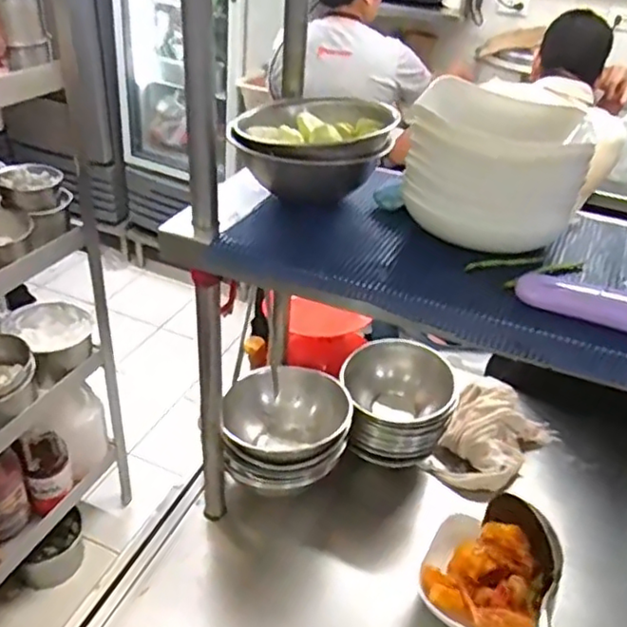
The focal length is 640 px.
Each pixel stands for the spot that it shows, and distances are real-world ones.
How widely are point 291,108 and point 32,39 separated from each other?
63.7 centimetres

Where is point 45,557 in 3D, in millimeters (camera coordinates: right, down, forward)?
(-624, 567, 1483)

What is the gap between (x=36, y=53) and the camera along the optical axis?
41.63 inches

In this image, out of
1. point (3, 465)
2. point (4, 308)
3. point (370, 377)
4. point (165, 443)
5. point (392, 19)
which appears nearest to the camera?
point (370, 377)

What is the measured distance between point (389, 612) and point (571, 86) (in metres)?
1.296

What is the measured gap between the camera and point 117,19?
2.189m

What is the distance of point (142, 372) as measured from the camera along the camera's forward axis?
2123 millimetres

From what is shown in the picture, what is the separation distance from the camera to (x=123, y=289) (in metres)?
2.469

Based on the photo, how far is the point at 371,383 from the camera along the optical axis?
0.886 metres

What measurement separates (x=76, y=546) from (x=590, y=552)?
127.0cm

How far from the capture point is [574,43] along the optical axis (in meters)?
1.579

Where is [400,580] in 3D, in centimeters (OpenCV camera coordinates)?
(10.7, 33.1, 78.8)

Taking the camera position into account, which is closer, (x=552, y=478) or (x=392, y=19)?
(x=552, y=478)

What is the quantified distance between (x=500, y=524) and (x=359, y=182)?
42.2 cm

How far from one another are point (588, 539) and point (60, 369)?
105.1cm

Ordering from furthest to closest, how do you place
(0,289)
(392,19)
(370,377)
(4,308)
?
(392,19) > (4,308) > (0,289) > (370,377)

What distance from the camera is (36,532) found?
142.5 centimetres

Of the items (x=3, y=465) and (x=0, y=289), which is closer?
(x=0, y=289)

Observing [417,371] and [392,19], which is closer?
[417,371]

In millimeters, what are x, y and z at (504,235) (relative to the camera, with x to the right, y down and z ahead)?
(165, -68, 550)

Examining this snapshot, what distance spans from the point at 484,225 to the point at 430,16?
6.064ft

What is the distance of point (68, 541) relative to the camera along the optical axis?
4.975ft

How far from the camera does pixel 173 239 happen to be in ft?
1.863
